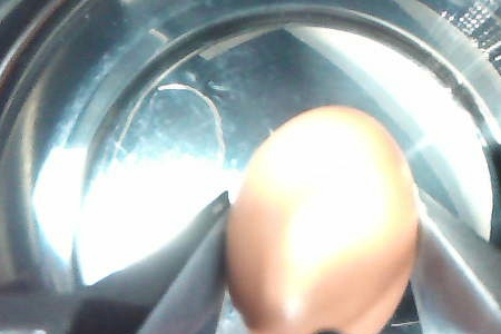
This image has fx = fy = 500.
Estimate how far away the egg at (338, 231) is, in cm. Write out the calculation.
True span ≈ 4.2 cm
Opposite edges: (227, 237), (417, 228)
Span in pixels = √((417 - 227)² + (237 - 228)²) = 190 px
Depth = focal length × true span / span in pixels = 500 × 4.2 / 190 = 11.1 cm
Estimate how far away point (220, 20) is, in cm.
17.5
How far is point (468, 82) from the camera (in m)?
0.18
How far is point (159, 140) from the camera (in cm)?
18.1
